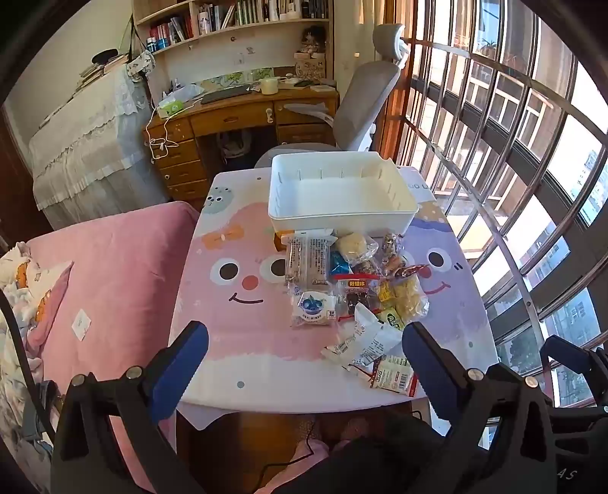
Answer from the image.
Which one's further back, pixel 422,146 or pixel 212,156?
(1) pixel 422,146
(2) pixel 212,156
2
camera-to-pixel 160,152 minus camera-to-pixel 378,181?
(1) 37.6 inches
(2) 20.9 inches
2
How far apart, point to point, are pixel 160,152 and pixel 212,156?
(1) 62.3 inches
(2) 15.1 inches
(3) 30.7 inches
2
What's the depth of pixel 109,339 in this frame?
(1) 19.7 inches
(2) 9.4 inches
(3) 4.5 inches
1
